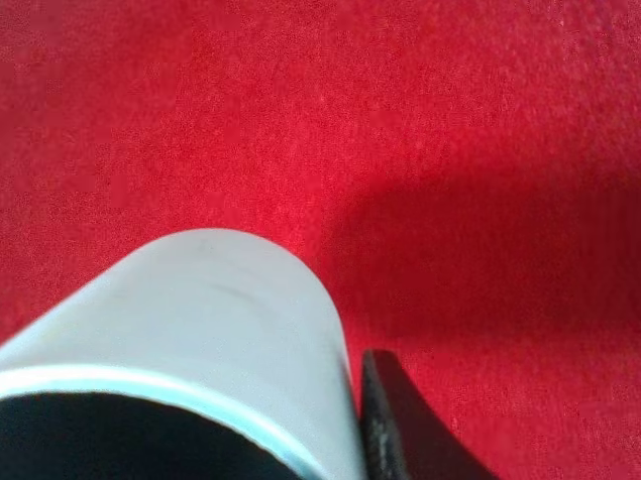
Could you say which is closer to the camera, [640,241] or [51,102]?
[640,241]

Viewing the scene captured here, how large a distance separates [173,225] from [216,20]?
3.12 inches

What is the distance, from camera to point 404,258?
8.99 inches

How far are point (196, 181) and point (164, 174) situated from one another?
1.3 centimetres

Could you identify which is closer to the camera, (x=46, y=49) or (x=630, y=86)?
(x=630, y=86)

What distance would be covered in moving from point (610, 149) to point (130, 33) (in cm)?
17.9

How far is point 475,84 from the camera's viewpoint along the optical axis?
21.6 centimetres

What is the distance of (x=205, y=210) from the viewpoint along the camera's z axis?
0.779 feet

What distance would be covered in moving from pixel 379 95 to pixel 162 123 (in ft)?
0.276

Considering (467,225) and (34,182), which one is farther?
(34,182)

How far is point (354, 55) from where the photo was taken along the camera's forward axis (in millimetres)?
221

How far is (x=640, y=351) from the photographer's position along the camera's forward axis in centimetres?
21.9

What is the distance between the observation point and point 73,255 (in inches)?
9.83

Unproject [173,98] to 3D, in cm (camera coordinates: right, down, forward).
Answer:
(-5.6, -5.4, 23.4)

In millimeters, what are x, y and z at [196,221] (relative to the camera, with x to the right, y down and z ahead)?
(-49, -7, 239)

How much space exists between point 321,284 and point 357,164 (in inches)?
1.87

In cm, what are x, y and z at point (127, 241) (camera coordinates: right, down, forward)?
(-7.7, 0.1, 24.5)

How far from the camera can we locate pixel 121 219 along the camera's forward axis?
244 millimetres

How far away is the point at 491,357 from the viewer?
22.8cm

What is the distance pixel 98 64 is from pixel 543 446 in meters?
0.215

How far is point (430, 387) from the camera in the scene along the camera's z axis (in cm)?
23.2
